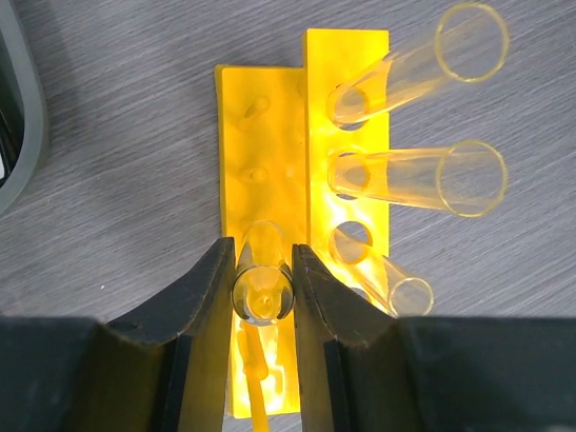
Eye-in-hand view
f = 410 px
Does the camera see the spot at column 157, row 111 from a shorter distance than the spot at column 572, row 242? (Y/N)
Y
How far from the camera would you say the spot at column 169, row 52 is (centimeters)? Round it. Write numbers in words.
twenty-six centimetres
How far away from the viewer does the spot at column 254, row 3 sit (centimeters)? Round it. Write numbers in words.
twenty-six centimetres
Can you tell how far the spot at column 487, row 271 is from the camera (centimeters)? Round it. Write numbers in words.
thirty-two centimetres
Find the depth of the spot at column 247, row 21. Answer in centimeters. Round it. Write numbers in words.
twenty-six centimetres
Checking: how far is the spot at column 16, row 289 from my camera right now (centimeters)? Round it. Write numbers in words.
twenty-five centimetres
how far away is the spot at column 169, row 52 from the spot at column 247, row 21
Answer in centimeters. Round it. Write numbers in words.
five centimetres
